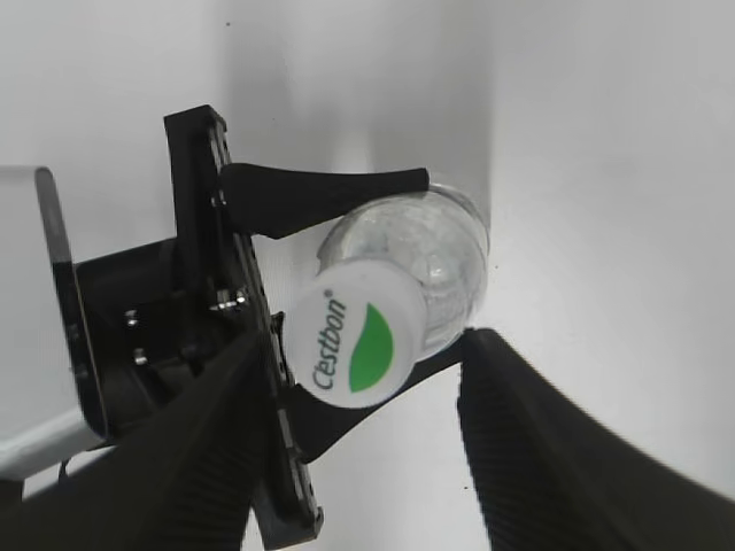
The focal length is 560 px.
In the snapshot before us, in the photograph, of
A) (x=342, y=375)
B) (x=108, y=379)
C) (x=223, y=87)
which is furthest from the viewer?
(x=223, y=87)

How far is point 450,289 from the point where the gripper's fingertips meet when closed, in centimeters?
6.6

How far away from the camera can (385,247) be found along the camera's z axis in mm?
179

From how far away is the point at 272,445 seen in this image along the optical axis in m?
0.20

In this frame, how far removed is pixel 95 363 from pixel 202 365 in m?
0.03

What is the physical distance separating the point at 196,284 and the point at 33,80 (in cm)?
23.1

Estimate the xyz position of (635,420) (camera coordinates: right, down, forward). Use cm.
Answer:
(13.5, 8.4, 28.8)

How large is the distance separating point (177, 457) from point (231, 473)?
0.070 feet

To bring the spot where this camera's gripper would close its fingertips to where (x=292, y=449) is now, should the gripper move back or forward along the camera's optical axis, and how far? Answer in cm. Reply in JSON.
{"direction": "forward", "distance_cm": 8.0}

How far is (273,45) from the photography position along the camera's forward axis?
297mm

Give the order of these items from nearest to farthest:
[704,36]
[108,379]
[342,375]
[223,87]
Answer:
[342,375], [108,379], [704,36], [223,87]

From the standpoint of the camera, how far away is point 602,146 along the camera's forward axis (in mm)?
268

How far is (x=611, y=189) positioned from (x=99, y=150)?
28.3 centimetres

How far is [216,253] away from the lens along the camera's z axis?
0.20 metres

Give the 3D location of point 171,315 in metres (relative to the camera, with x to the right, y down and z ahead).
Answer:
(-0.064, 0.019, 0.181)

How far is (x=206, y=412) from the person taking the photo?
8.5 cm

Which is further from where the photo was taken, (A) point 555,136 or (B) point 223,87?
(B) point 223,87

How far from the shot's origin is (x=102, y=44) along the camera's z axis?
32.0 cm

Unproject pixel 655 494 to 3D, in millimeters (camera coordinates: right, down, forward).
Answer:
(32, 27, 65)

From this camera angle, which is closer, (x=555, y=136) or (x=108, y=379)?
(x=108, y=379)

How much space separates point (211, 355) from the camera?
18.3cm

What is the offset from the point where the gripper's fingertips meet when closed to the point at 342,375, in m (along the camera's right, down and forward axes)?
(-0.005, 0.003, 0.013)

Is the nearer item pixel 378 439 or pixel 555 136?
pixel 555 136

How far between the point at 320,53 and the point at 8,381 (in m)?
0.22

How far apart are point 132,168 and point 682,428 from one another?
0.33 metres

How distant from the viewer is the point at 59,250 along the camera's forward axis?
0.15 meters

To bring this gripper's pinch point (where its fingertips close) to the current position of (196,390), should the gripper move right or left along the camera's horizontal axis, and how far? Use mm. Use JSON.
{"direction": "left", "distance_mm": 27}
